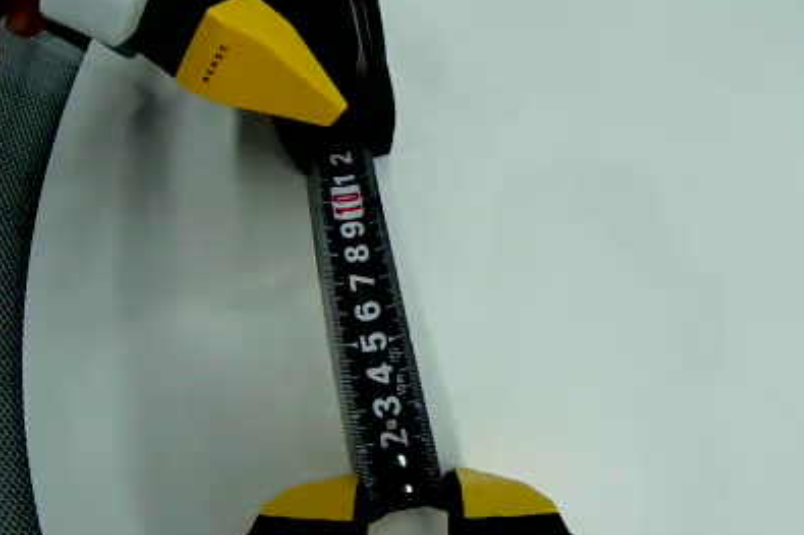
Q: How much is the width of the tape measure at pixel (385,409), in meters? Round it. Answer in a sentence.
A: From the image, the width of the tape measure at pixel (385,409) is estimated at 0.02 meters.
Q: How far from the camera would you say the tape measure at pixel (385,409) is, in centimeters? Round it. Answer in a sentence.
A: The depth of the tape measure at pixel (385,409) is 12 centimeters.
